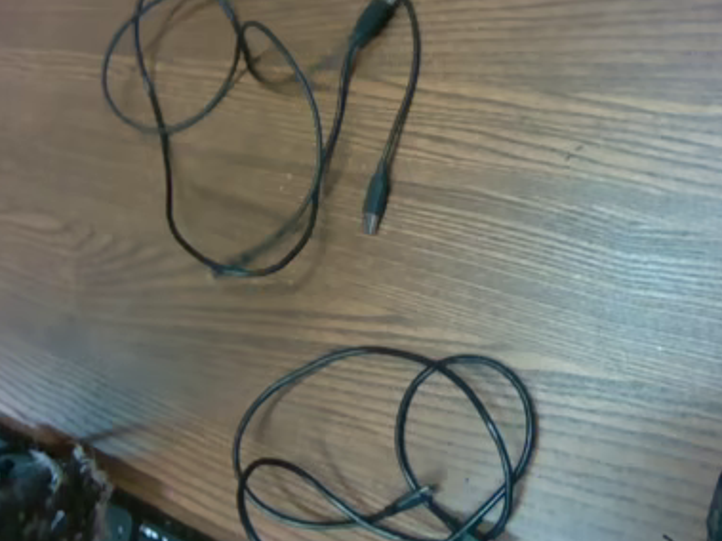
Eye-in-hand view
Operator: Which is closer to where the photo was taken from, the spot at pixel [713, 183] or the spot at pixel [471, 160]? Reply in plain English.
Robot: The spot at pixel [713, 183].
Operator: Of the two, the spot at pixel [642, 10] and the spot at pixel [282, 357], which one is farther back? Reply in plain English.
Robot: The spot at pixel [282, 357] is farther.
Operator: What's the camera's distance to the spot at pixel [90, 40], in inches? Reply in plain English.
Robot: 24.1 inches or so.
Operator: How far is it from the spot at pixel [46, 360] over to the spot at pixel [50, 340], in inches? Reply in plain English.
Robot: About 0.8 inches.
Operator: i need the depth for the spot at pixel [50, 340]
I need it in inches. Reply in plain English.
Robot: That's 23.6 inches.
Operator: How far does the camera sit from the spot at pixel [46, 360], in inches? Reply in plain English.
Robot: Around 23.7 inches.
